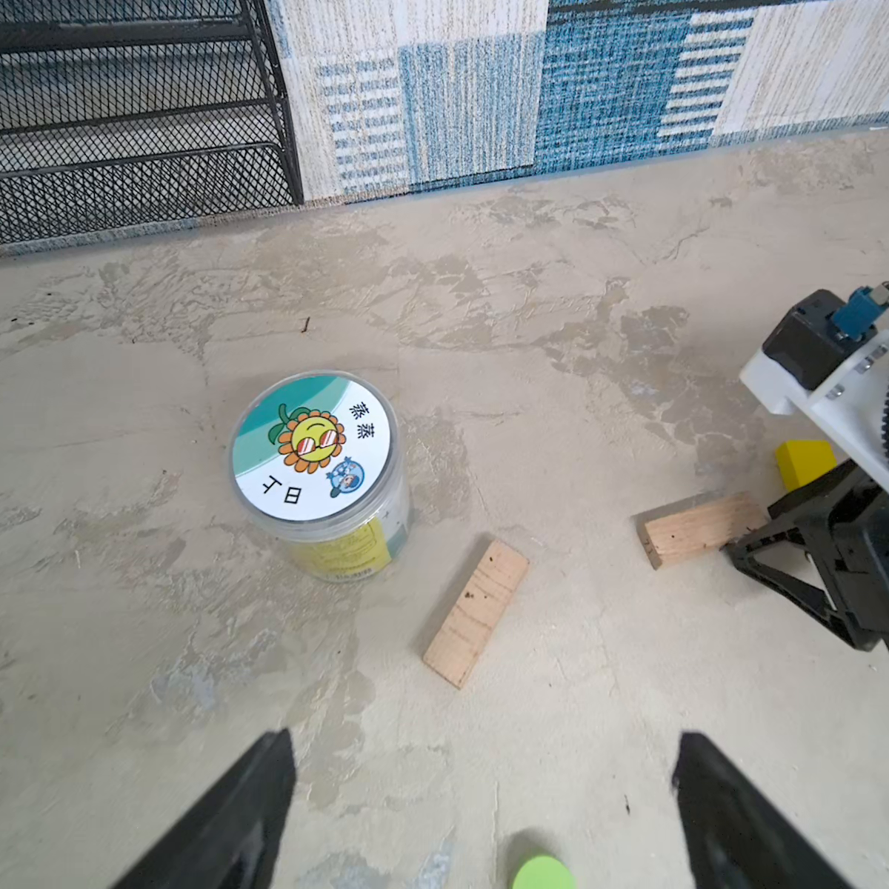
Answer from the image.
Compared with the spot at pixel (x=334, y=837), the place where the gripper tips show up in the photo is higher.
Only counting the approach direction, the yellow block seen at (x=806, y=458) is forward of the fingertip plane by 22.3 cm.
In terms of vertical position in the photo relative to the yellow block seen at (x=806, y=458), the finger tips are further down.
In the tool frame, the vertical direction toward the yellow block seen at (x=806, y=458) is down.
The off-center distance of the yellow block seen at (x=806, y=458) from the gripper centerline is 21.8 cm right.
